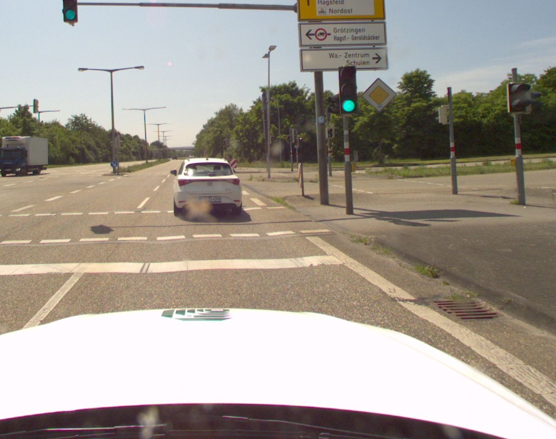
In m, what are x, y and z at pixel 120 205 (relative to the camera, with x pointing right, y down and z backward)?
(-4.78, -0.34, -12.10)

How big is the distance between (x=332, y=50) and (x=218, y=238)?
7145mm

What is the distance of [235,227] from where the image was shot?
8756 mm

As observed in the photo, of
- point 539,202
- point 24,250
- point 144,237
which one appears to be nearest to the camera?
point 24,250

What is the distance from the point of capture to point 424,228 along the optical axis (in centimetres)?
832

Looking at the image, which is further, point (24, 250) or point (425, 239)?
point (425, 239)

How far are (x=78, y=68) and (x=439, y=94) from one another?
42.3m

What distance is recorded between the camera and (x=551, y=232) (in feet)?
26.1

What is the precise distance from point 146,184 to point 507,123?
4994 cm

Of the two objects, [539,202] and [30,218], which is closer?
[30,218]

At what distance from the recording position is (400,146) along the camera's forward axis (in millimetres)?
54678

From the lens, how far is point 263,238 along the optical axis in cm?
775

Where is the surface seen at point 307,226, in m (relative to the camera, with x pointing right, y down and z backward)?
(0.51, 0.11, -8.96)

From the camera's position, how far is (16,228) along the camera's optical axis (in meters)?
8.27

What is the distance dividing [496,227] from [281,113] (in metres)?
49.3

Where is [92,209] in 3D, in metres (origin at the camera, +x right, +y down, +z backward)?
(-5.28, -0.19, -11.18)

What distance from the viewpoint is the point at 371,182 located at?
68.6 ft

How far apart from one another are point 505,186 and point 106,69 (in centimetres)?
2868

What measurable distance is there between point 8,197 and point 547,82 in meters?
74.1

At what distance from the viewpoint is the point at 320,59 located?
11836mm

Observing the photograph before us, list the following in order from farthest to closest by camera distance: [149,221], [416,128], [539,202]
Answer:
[416,128] → [539,202] → [149,221]

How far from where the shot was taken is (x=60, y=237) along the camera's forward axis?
24.0 ft

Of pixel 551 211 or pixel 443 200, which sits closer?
pixel 551 211
